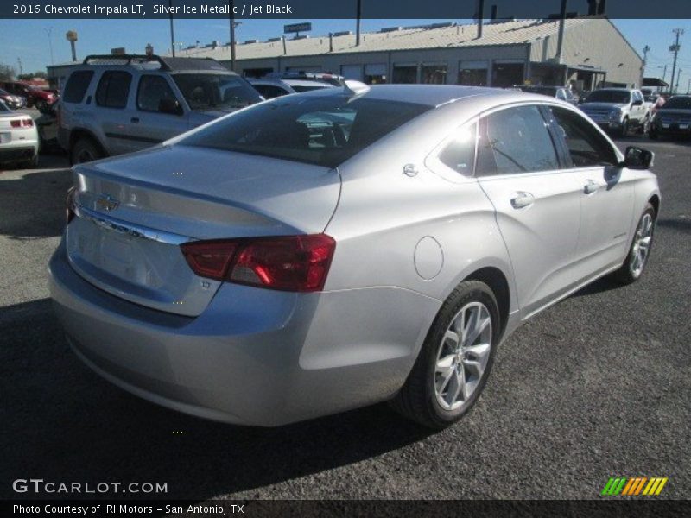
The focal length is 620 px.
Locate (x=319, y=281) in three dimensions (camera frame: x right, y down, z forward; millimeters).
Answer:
(-96, 80, 2262)

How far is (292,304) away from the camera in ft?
7.28

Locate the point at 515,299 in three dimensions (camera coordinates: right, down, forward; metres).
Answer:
(0.91, 0.22, 3.36)

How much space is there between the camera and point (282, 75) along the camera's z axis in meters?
18.8

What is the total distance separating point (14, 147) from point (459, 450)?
1054 cm

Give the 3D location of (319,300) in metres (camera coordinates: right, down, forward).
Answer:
(-0.10, 0.15, 2.26)

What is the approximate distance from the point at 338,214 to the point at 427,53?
43834mm

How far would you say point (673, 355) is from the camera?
13.1 feet

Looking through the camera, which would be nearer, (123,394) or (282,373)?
(282,373)

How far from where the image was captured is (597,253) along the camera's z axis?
14.3 feet

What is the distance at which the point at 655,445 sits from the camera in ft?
9.66

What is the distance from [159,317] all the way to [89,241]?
2.18 feet

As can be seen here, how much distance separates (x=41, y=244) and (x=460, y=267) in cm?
488

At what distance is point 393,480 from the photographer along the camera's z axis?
2633 millimetres

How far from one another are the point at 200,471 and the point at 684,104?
27.1 meters

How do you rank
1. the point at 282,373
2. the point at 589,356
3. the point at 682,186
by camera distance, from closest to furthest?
1. the point at 282,373
2. the point at 589,356
3. the point at 682,186

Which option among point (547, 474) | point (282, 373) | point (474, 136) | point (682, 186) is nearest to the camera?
point (282, 373)

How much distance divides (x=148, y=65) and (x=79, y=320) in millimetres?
7221

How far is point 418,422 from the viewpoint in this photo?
9.61 ft

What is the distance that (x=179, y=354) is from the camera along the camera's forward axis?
2.27m

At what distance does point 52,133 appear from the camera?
1373 cm

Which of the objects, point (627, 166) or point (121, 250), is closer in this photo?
point (121, 250)

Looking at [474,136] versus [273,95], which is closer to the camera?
[474,136]
